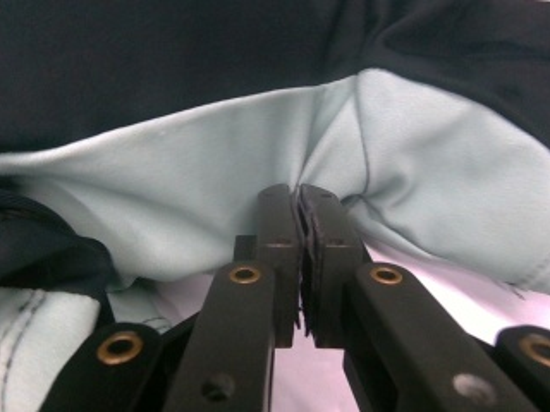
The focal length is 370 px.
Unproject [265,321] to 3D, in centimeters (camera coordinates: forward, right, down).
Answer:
(6.0, -0.2, 1.9)

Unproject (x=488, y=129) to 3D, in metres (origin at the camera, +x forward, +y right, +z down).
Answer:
(0.113, 0.064, -0.023)

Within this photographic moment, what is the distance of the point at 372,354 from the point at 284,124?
0.08 metres

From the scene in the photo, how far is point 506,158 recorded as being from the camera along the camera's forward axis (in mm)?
112

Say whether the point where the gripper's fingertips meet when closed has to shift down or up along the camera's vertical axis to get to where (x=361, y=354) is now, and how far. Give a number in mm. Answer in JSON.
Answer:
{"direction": "down", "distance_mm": 22}

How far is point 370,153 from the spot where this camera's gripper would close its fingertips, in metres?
0.04

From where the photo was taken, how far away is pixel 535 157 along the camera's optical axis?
10.9 cm

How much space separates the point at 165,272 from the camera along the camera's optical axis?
11.8 centimetres

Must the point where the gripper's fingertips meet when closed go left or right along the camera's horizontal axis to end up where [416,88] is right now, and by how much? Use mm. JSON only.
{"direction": "right", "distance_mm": 38}

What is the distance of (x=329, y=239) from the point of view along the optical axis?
0.08 m

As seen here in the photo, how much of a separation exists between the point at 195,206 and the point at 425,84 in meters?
0.08

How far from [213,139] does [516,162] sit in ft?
0.29

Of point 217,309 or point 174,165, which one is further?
point 174,165

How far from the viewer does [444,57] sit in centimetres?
12.9

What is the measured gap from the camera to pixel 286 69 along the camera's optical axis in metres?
0.12

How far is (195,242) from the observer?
12.0 centimetres

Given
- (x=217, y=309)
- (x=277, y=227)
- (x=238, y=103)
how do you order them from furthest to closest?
(x=238, y=103), (x=277, y=227), (x=217, y=309)

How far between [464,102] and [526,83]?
1.25 inches

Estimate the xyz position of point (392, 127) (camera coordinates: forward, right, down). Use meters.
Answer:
(0.119, 0.037, -0.025)

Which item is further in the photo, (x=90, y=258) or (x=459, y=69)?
(x=459, y=69)

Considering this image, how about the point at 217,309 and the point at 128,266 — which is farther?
the point at 128,266

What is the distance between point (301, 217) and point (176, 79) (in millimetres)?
52

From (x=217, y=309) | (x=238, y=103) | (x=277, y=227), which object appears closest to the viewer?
(x=217, y=309)

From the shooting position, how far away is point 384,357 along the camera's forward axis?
6.1 cm

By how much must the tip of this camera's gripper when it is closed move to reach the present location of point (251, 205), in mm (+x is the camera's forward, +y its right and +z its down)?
(11, -13, -7)

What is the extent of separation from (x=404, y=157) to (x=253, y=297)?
79 millimetres

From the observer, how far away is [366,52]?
4.83 inches
